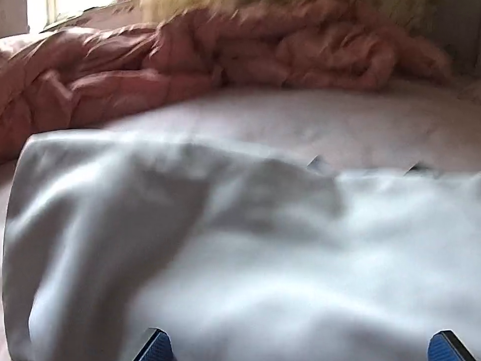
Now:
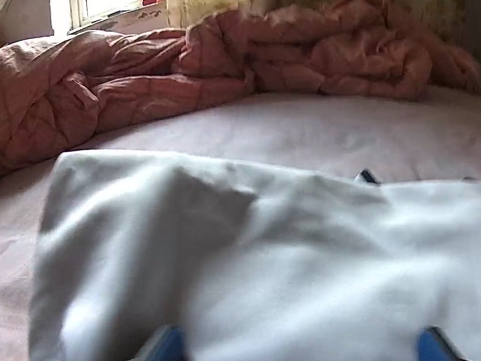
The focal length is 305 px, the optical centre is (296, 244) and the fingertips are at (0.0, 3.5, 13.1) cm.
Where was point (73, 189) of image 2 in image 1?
[39, 174]
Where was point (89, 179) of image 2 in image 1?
[54, 164]
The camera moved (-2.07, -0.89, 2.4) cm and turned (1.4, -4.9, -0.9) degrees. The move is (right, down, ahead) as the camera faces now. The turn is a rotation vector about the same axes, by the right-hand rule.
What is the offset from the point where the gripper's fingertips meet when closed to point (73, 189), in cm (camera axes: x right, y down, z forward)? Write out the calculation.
Same point in image 1: (39, 174)
Lens distortion: too large to triangulate
Depth by eye ≈ 16.3 cm
Right of the camera ≈ -15.1 cm
Down from the camera ≈ -3.7 cm
Offset = (right, down, depth) - fingertips = (-15.1, -3.7, 16.3) - (0.0, 3.5, 13.1) = (-15.1, -7.2, 3.2) cm
Between the fingers? no
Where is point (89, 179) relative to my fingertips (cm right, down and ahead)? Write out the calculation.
Same point in image 1: (54, 164)
Lens distortion: too large to triangulate
Depth by eye ≈ 16.7 cm
Right of the camera ≈ -13.9 cm
Down from the camera ≈ -4.3 cm
Offset = (right, down, depth) - fingertips = (-13.9, -4.3, 16.7) - (0.0, 3.5, 13.1) = (-13.9, -7.8, 3.6) cm
Between the fingers? no
